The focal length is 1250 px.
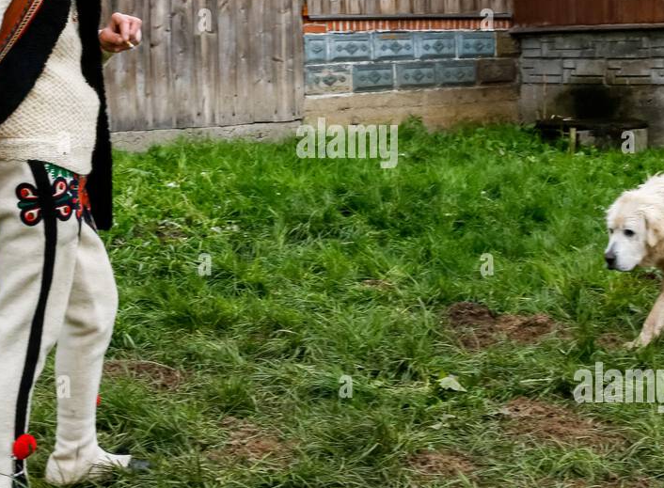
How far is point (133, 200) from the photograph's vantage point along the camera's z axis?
8747 mm

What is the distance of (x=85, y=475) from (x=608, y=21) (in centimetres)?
1047

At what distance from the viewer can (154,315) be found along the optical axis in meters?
6.57

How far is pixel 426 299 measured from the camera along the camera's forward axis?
22.8 ft

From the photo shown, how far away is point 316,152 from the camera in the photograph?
11.7 meters

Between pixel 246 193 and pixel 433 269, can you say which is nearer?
pixel 433 269

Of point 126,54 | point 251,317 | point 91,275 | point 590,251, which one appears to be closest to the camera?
point 91,275

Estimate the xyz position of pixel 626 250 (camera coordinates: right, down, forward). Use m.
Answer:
(1.43, 0.03, 6.03)

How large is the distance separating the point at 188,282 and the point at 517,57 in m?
8.53

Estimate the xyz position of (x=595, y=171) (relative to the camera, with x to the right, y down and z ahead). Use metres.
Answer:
(2.30, -0.63, 10.85)

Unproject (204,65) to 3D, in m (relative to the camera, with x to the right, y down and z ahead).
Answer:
(-1.26, -1.77, 12.32)

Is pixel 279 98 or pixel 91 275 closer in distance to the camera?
pixel 91 275

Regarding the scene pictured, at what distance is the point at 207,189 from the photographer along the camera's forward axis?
30.2ft

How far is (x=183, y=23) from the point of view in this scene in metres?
12.1

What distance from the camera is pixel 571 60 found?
14137 mm

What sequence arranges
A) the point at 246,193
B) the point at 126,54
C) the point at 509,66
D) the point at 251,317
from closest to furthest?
the point at 251,317 < the point at 246,193 < the point at 126,54 < the point at 509,66

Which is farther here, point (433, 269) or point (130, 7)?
point (130, 7)

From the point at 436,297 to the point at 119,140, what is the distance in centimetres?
555

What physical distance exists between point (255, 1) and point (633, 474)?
8909 mm

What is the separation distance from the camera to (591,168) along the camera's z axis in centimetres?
1102

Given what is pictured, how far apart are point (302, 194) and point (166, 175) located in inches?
55.4

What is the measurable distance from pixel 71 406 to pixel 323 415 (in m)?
1.19

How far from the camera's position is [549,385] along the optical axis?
548 cm
